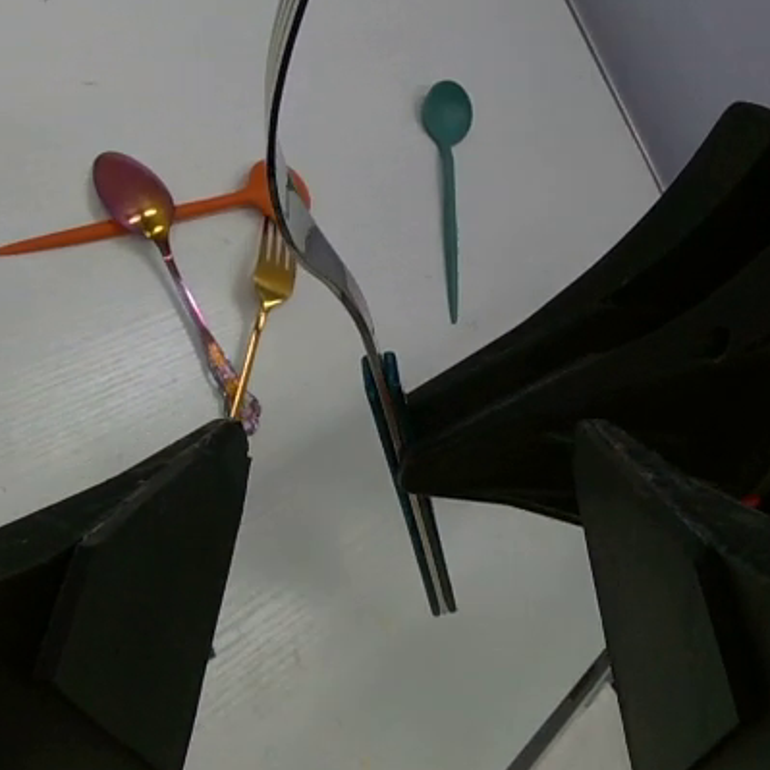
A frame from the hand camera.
### From the camera's view, a person staring at the orange spoon at 107,232 hears 'look at the teal spoon at 446,188'. Which way do they turn, left or right?
Right.

### To tow the gold fork at 263,311 farther from the orange spoon at 107,232, which way should the robot drag it, right or left?
Right.

### Which of the gold fork at 263,311 or the teal spoon at 446,188 sits with a smaller gap to the image's upper border?
The teal spoon.

### From the wrist camera's view, if the gripper slides right, is it moving away from or toward the iridescent pink spoon at 134,192?
Away from.

### If paper is unrolled rightward across the image from beyond both, which of the iridescent pink spoon at 134,192 or the teal spoon at 446,188 vanishes under it first?
The iridescent pink spoon.

